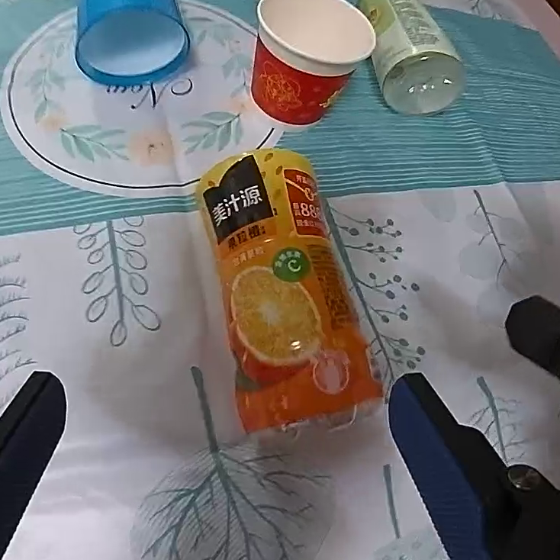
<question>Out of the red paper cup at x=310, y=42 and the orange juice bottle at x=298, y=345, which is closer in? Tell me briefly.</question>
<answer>That would be the orange juice bottle.</answer>
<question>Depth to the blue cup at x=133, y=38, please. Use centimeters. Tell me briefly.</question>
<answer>Looks like 26.0 centimetres.</answer>
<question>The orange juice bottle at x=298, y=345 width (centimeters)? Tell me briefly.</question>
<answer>5.0 centimetres</answer>
